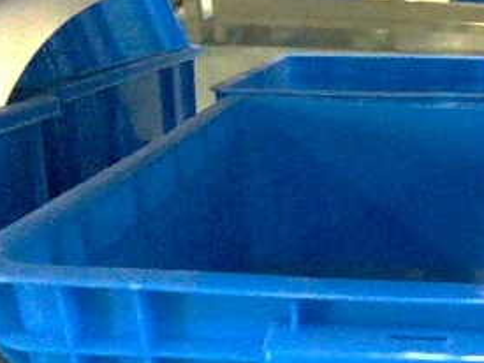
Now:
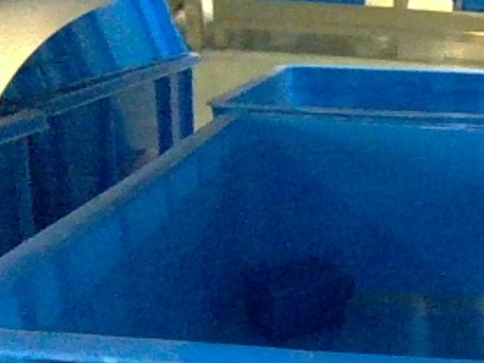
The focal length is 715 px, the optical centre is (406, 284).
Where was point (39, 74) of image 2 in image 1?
[50, 64]
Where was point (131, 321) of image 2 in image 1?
hidden
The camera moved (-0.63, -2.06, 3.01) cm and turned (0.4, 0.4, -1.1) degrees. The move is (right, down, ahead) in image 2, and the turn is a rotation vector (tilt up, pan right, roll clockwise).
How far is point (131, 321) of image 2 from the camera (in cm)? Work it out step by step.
Same point in image 1: hidden, so can't triangulate
Depth by eye ~ 35.4 cm
